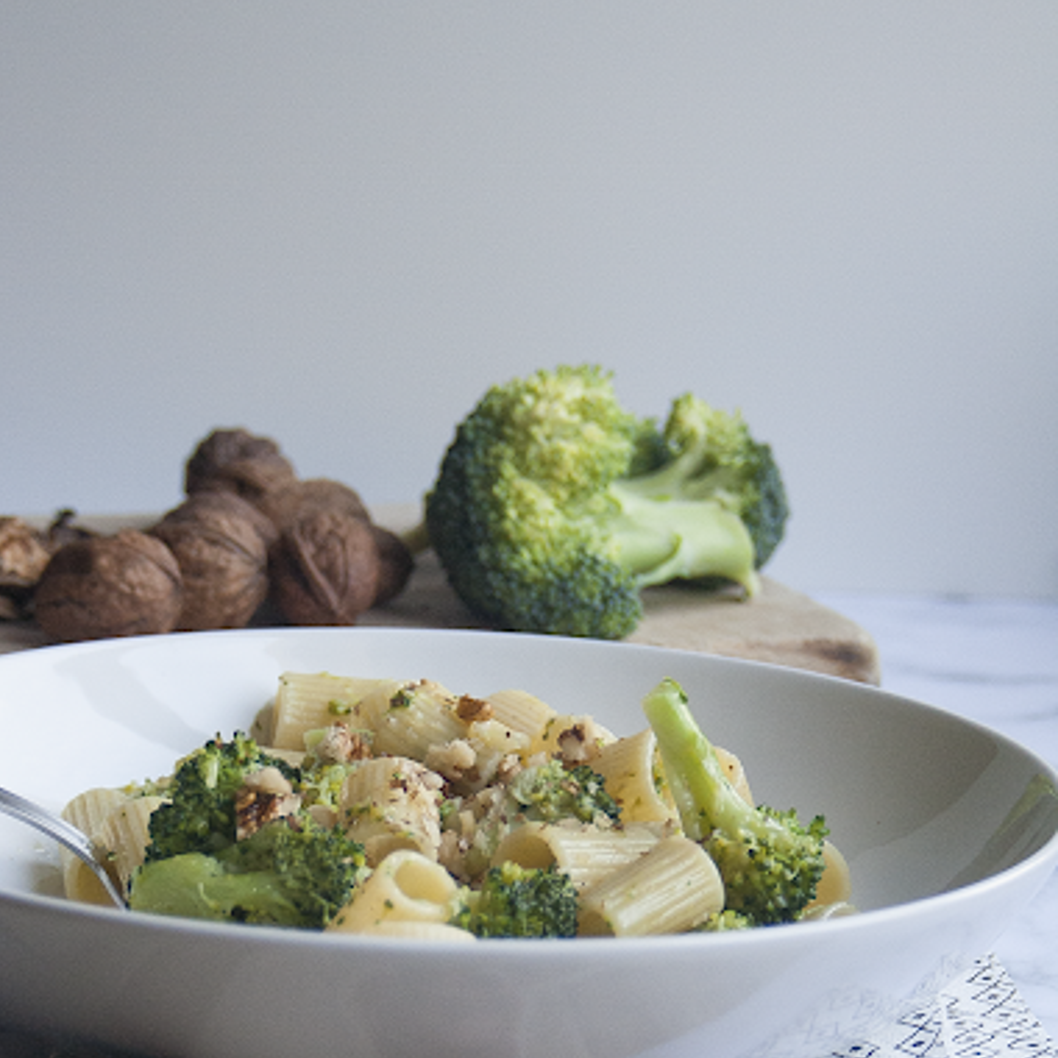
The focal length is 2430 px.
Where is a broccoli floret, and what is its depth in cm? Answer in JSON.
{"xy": [597, 505], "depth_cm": 68.6}
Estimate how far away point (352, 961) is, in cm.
33.7
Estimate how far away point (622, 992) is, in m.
0.34
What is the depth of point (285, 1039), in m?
0.35
